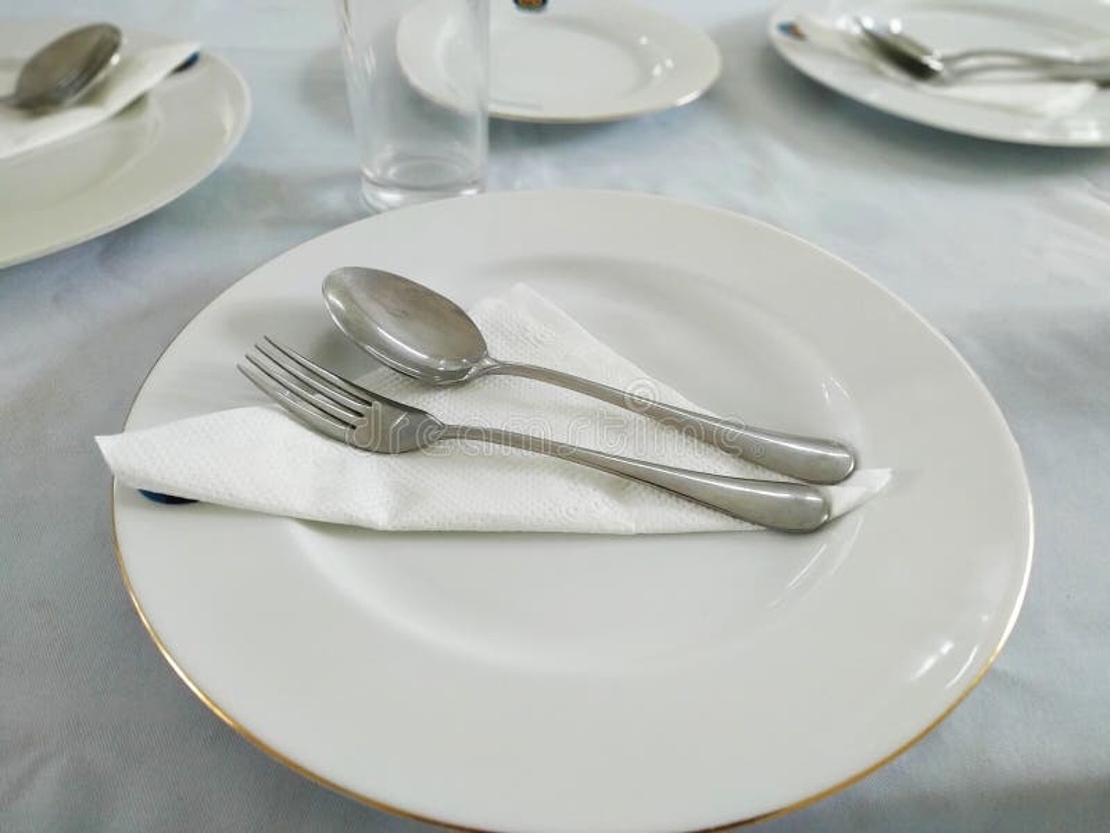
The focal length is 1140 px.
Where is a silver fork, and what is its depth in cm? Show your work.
Position in the image: (421, 432)
Edge pixels: (237, 365), (829, 515)
Apparent size = √((829 − 237)² + (515 − 365)²) = 611 px
Real size ≈ 18.0 cm
Distance = focal length × real size ÷ apparent size = 1140 × 18.0 ÷ 611 = 33.6 cm
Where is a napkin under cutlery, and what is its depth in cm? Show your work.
Position in the image: (458, 468)
Edge pixels: (108, 457), (885, 474)
Apparent size = √((885 − 108)² + (474 − 457)²) = 777 px
Real size ≈ 22.1 cm
Distance = focal length × real size ÷ apparent size = 1140 × 22.1 ÷ 777 = 32.4 cm
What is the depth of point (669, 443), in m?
0.346
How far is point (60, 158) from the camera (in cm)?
45.8
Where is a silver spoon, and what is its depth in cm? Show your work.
Position in the image: (465, 358)
Edge pixels: (323, 296), (848, 471)
Apparent size = √((848 − 323)² + (471 − 296)²) = 553 px
Real size ≈ 17.6 cm
Distance = focal length × real size ÷ apparent size = 1140 × 17.6 ÷ 553 = 36.3 cm
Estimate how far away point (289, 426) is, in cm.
32.9
